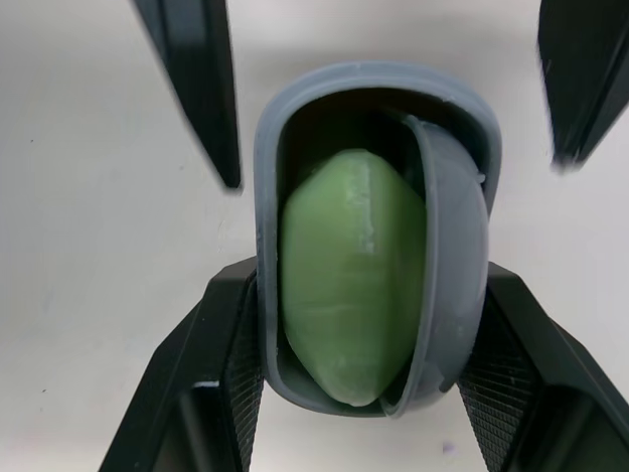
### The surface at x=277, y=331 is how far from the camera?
It's roughly 2.8 in from the lens.

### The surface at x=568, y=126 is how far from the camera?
It's roughly 2.9 in from the lens.

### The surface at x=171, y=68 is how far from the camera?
It's roughly 2.5 in from the lens.

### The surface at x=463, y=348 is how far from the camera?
It's roughly 2.5 in from the lens.

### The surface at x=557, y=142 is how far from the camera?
It's roughly 2.9 in from the lens.

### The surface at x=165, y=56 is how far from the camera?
It's roughly 2.5 in from the lens.

